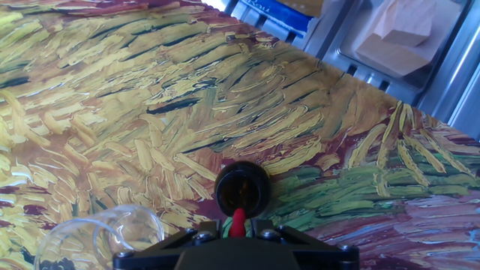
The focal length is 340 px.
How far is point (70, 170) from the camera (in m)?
0.400
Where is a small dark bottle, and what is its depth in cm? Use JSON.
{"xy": [242, 183], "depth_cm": 29.4}
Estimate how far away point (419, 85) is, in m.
0.383
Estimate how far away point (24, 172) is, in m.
0.403
